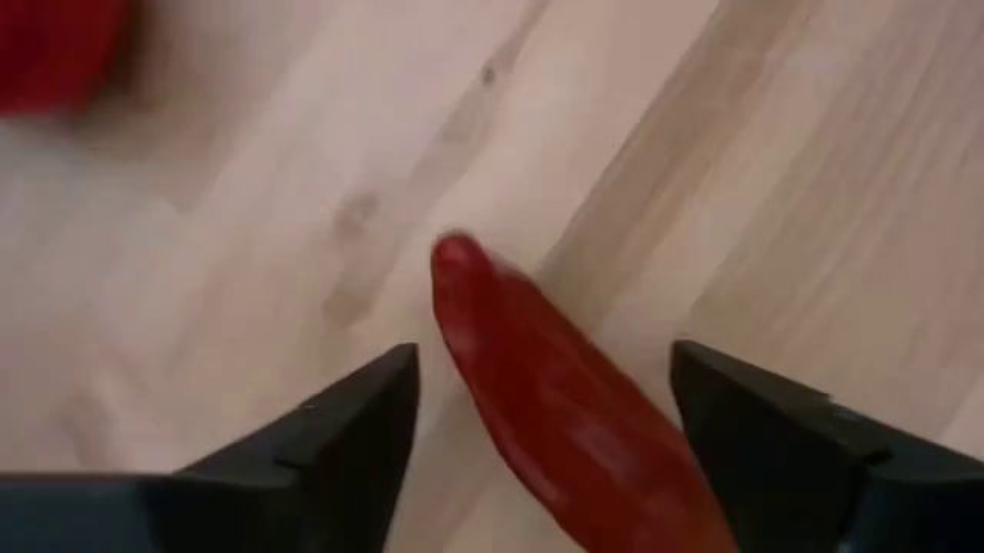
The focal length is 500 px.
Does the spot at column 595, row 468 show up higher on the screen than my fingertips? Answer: No.
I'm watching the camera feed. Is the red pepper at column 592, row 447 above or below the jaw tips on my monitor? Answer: Below.
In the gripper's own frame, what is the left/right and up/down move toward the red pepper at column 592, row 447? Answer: 1.4 cm right; 2.6 cm down.
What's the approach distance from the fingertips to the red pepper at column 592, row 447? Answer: 0.6 cm.
